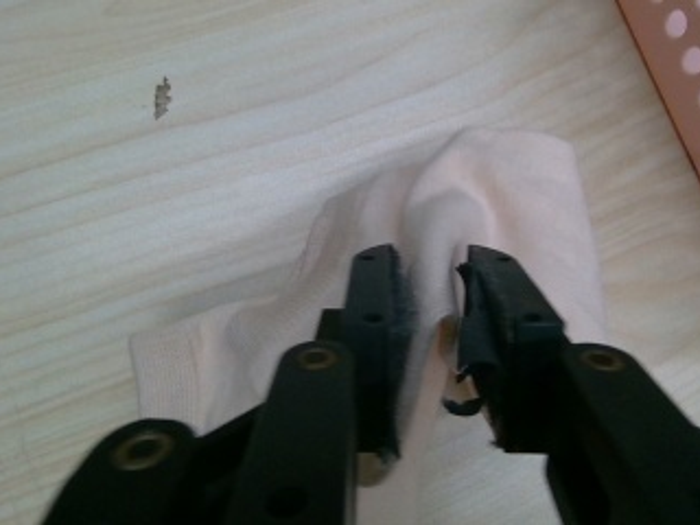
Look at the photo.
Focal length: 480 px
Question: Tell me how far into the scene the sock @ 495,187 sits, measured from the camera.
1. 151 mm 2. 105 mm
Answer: 1. 151 mm

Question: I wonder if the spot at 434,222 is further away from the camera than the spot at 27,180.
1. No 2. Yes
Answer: 1. No

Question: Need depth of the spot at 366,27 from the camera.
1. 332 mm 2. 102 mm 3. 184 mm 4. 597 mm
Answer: 3. 184 mm

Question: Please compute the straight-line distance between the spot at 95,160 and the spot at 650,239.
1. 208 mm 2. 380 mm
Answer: 1. 208 mm

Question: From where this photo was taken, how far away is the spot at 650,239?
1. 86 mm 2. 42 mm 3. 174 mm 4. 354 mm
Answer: 3. 174 mm

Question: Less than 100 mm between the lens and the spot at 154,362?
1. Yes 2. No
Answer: 2. No

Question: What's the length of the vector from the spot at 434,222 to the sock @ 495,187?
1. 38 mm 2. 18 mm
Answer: 1. 38 mm

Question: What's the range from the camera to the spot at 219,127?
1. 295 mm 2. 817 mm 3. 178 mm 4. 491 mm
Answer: 3. 178 mm

